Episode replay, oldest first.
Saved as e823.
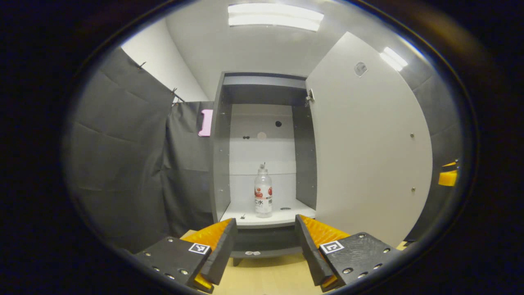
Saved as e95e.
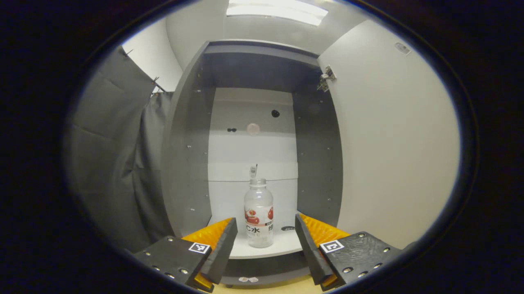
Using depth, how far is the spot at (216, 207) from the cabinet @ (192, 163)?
260 millimetres

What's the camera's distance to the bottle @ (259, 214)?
239 millimetres

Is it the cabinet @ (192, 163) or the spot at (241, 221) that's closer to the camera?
The cabinet @ (192, 163)

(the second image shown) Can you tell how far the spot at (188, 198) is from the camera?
244 millimetres

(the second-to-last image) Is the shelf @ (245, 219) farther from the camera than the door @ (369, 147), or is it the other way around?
The shelf

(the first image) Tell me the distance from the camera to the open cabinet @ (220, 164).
501 millimetres

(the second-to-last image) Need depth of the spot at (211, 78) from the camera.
2330 millimetres

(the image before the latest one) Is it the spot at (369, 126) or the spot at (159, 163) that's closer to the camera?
The spot at (369, 126)

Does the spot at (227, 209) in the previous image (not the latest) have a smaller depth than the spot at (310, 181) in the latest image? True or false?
False

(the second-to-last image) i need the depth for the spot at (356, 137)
259 millimetres

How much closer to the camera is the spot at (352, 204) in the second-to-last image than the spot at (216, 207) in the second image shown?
200 millimetres

